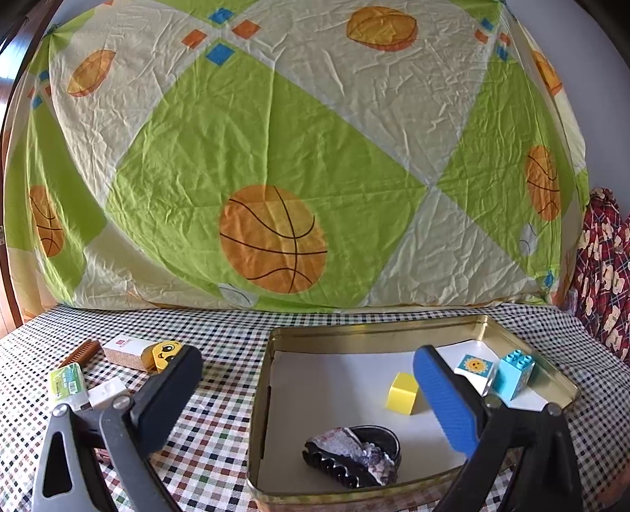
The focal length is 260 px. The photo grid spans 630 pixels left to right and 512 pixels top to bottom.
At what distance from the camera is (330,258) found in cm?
37.2

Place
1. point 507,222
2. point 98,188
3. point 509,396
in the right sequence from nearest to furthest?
1. point 509,396
2. point 98,188
3. point 507,222

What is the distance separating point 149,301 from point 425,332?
462 mm

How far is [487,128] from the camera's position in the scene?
0.341 meters

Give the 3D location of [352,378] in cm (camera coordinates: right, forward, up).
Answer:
(4.1, 25.0, -13.1)

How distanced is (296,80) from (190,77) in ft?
0.559

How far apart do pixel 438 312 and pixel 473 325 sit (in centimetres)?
10.5

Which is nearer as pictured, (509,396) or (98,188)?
(509,396)

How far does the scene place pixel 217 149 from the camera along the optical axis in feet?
1.071

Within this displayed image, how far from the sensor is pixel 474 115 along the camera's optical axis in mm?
336

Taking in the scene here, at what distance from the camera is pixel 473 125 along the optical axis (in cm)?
34.0

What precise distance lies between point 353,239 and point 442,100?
0.288 meters

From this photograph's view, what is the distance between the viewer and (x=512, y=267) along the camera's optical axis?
15.41 inches

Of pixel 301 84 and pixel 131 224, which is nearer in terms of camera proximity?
pixel 301 84

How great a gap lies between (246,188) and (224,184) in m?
0.033

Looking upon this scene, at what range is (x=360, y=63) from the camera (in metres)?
0.314

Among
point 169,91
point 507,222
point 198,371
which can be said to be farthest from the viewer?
point 507,222

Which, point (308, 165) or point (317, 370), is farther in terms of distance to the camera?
point (308, 165)

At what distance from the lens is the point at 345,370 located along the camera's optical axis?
263mm

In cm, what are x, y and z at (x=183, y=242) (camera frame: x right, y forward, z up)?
(-20.1, 35.5, 2.4)

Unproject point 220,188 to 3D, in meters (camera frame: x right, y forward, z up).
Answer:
(-0.134, 0.339, 0.098)

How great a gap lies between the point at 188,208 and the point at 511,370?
459 millimetres

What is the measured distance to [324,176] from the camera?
0.347 m
